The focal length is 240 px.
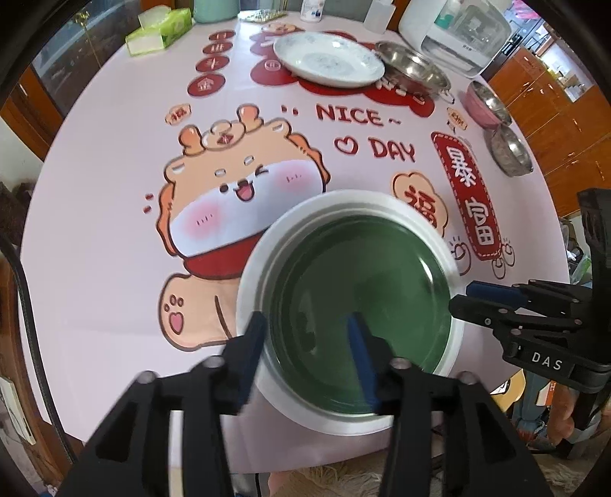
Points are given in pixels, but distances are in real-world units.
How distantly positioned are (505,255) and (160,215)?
1.492 feet

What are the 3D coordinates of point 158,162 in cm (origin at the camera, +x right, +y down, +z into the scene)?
(-16.0, -10.7, 20.7)

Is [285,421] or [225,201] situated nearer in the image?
[285,421]

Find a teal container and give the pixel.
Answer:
(215,9)

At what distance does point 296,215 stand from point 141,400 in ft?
0.569

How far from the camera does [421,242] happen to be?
21.7 cm

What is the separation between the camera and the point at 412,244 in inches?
8.58

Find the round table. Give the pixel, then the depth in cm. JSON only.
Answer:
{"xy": [114, 229], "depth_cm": 18.4}

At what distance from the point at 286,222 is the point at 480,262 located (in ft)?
0.843

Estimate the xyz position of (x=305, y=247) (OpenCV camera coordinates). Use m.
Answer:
(0.001, -0.010, 0.201)

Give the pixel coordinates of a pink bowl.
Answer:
(485, 103)

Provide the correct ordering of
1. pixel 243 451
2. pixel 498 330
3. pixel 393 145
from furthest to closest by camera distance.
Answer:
pixel 393 145 → pixel 243 451 → pixel 498 330

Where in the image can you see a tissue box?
[160,28]

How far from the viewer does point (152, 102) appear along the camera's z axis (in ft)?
0.732

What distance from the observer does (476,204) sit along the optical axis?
26.9 cm

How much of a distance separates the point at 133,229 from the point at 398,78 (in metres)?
0.430

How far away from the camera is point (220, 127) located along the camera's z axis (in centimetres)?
22.7

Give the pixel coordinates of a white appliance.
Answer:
(458,34)

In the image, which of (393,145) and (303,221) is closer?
(303,221)

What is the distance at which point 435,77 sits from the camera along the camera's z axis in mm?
290

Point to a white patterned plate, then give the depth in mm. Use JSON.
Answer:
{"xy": [328, 57], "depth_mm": 284}

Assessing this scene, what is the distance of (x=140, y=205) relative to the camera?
19.4 cm

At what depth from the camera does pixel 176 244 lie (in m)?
0.193
